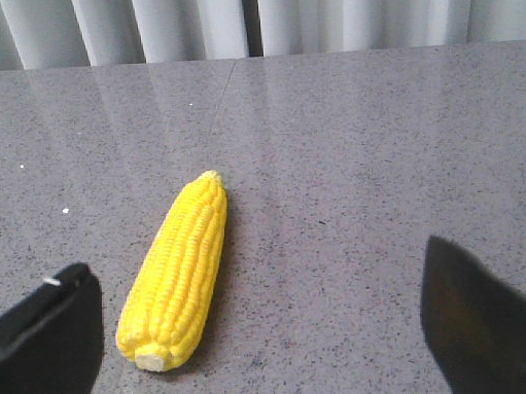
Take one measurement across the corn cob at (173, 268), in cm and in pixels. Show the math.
Physical size ≈ 4.7 cm
Edges: (146, 258), (213, 283)
Size in pixels = √((213 - 146)² + (283 - 258)²) = 72 px
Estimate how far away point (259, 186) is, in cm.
46.5
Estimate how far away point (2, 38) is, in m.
0.792
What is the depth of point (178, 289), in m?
0.311
